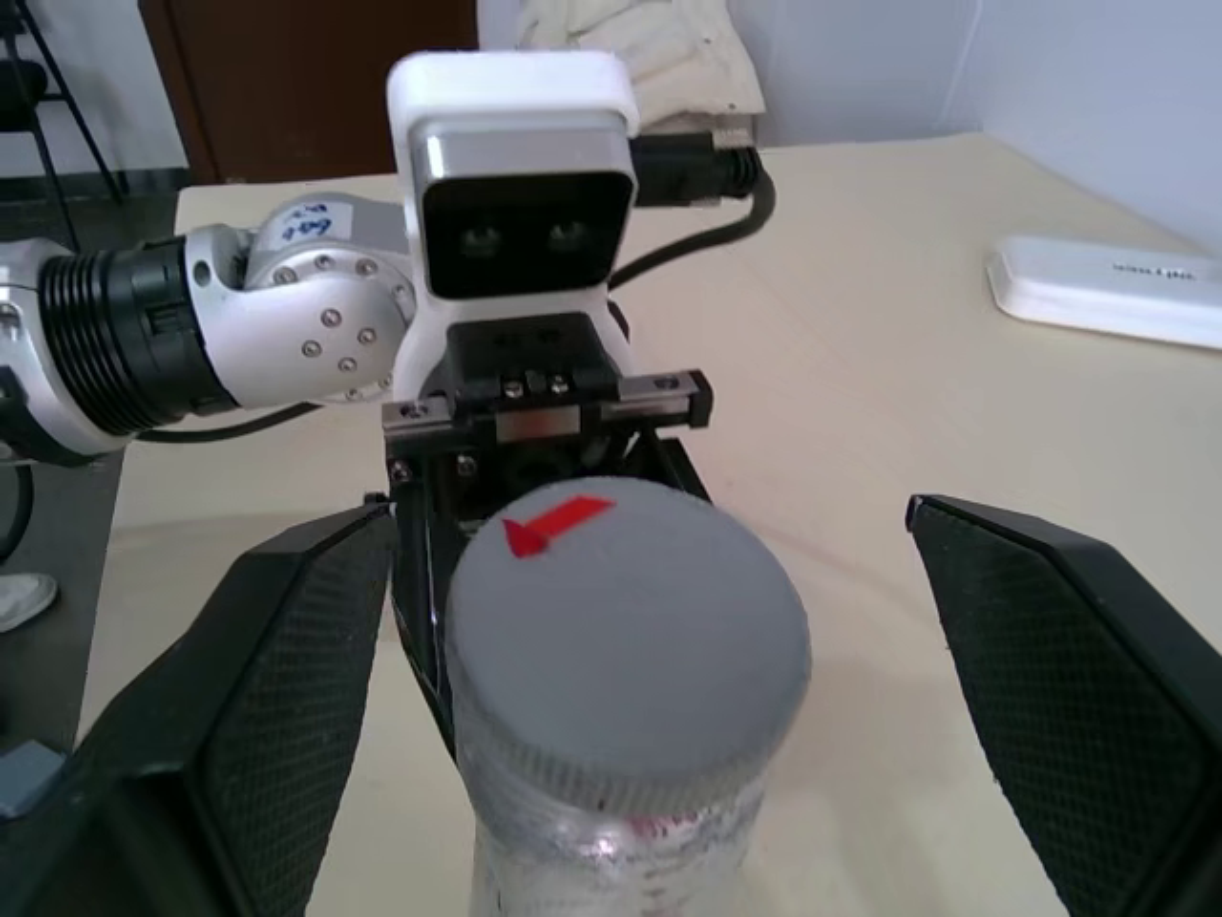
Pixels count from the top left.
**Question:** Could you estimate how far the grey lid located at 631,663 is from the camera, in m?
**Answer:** 0.088

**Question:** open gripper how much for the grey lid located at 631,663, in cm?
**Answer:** 4.4

